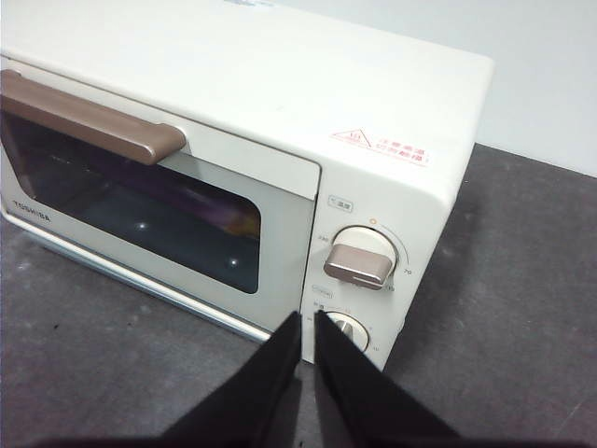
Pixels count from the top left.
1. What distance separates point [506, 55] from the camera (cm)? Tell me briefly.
Roughly 56.1 centimetres from the viewpoint.
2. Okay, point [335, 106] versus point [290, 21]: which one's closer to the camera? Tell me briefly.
Going with point [335, 106].
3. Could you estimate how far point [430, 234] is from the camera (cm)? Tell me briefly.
About 20.0 centimetres.
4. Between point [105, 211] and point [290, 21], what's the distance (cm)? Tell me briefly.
Roughly 20.6 centimetres.
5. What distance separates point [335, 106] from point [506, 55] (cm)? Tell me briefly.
Best guess: 43.9 centimetres.
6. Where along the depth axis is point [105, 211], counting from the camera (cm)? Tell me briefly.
Looks like 31.9 centimetres.
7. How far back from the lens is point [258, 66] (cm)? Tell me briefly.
It's 26.6 centimetres away.
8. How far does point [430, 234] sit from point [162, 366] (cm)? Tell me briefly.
It comes to 23.6 centimetres.
